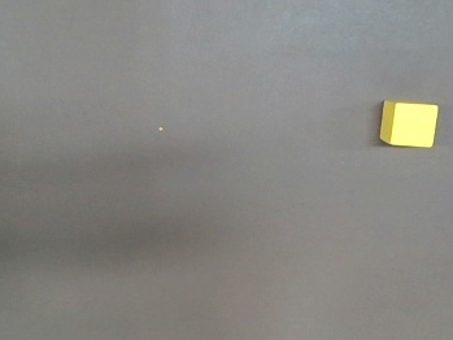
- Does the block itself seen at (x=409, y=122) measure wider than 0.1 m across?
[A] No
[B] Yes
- A
